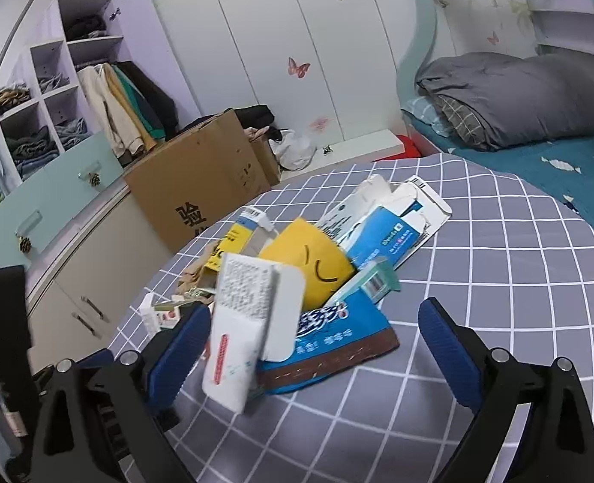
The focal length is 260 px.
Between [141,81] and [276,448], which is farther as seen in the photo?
[141,81]

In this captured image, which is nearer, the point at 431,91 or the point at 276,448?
the point at 276,448

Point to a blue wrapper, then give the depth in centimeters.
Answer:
(335, 341), 15.6 centimeters

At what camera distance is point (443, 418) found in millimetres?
107

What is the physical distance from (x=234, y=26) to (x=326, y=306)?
59.98 inches

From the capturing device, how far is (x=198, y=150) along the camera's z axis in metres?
0.799

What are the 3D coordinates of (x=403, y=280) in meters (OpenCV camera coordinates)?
(0.083, 0.032, 0.195)

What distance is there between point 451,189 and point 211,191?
0.809 metres

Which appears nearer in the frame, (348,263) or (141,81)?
(348,263)

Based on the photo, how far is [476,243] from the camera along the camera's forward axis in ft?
0.613

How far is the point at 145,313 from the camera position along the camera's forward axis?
22.8cm

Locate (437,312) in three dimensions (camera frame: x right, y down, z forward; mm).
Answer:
(55, 29, 92)

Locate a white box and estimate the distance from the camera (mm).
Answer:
(249, 328), 156 mm

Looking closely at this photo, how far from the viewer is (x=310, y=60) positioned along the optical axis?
116.4cm

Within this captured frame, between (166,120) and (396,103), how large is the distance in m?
1.238

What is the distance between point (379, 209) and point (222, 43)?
1459 millimetres

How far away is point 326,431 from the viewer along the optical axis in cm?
12.9

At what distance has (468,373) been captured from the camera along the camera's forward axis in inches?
2.46

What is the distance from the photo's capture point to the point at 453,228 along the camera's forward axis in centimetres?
21.2
